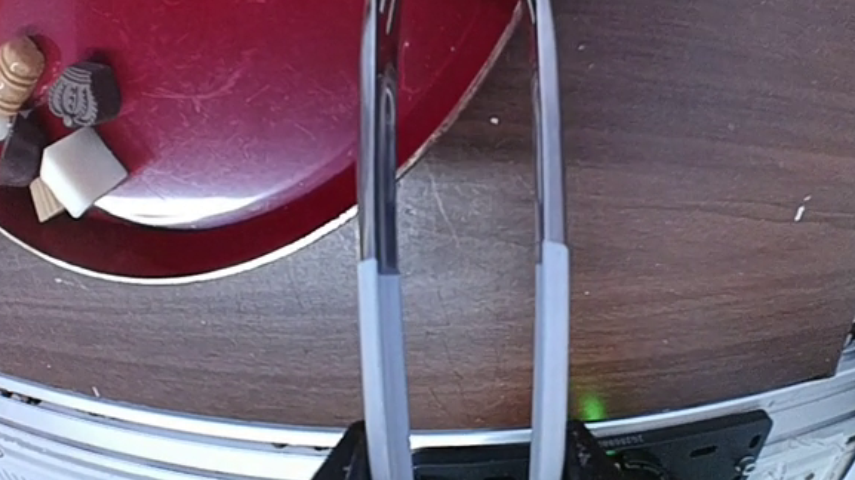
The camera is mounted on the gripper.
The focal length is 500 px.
Q: Which vertical rule-of-thirds line is the white block at (82, 169) farther from: left or right?
A: right
Q: Suppose the chocolate at (85, 95) stays put and the gripper edges right from the camera's view. Does the gap between them shrink?
A: no
Q: Which direction, right or left, would you tug the chocolate at (85, 95) to get it nearer the middle of the image?
A: right
Q: Scanning the image from left to right, would you reach the white block at (82, 169) before or after the gripper?
A: before
